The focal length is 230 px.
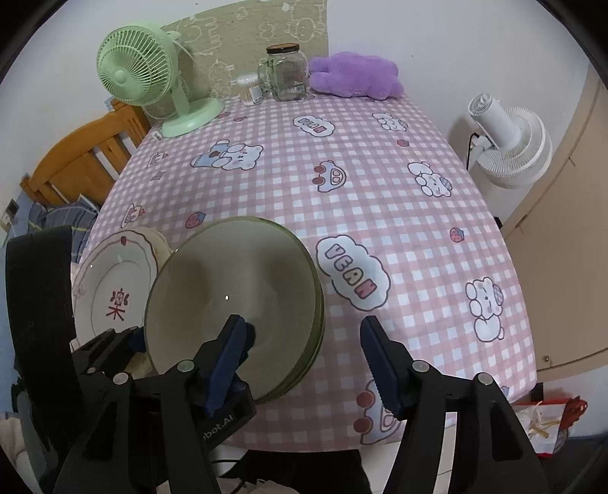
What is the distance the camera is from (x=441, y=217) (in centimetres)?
27.2

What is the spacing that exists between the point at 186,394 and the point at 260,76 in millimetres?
572

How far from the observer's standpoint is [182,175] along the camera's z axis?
35.4cm

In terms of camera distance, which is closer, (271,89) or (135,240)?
(135,240)

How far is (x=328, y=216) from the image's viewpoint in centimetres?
28.4

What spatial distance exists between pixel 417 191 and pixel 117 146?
0.888 m

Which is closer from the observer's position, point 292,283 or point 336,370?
point 292,283

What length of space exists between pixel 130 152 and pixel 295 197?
73.5 centimetres

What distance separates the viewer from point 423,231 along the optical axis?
264mm

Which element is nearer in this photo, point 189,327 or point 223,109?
point 189,327

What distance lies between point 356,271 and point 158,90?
0.500 m

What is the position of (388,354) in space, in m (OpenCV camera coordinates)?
(0.034, 0.037, 0.083)

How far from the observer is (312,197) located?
0.300m

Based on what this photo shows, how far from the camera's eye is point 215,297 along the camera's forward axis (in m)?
0.164

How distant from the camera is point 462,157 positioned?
0.680m

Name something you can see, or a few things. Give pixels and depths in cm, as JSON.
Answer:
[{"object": "green bowls", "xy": [236, 300], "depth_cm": 16.1}, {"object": "table", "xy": [380, 198], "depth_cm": 29.2}, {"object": "white plates", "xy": [114, 289], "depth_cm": 22.8}]

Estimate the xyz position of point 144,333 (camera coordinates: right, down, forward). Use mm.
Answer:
(-111, 51, 132)

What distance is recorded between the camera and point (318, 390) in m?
0.193
